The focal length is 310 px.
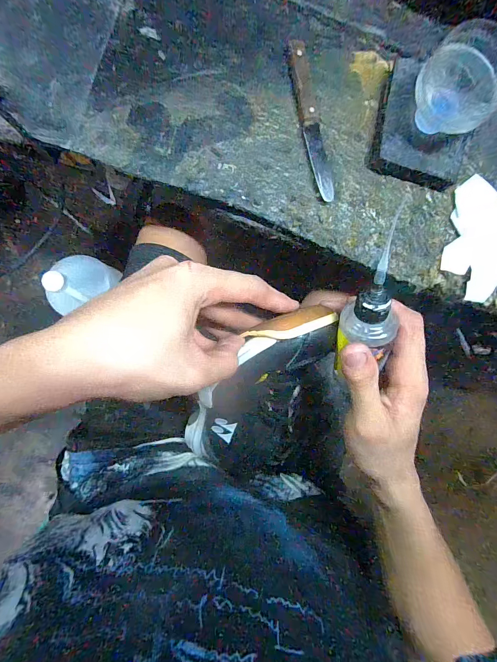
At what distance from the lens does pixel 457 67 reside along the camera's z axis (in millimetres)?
294

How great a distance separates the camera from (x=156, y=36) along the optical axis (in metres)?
0.314

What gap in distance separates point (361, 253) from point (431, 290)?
3.64 inches

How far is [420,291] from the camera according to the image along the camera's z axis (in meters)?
0.347

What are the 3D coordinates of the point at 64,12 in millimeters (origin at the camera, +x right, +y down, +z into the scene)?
(-182, -317, 305)

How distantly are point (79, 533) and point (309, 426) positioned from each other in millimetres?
263

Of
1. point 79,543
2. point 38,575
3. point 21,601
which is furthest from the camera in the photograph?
point 79,543

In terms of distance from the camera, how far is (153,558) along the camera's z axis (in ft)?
0.832

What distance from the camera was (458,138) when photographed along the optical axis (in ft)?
1.054

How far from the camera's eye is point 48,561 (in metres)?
0.233

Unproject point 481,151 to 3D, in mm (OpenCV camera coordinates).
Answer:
(262, -201, 346)

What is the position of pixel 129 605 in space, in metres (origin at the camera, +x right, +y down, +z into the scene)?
(-0.081, 0.188, 0.211)

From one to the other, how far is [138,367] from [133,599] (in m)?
0.182

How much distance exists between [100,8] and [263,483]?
547 mm

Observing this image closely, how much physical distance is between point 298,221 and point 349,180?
75 mm

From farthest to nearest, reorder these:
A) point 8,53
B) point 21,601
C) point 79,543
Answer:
1. point 8,53
2. point 79,543
3. point 21,601

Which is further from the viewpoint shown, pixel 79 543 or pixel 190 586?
pixel 79 543

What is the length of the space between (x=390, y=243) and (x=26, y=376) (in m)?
0.349

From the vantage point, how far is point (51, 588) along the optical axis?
0.701 ft

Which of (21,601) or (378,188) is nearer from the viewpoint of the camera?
(21,601)

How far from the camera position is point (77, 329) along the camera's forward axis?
15.1cm

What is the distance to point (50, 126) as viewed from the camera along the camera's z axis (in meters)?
0.301

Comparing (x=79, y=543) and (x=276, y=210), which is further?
(x=276, y=210)
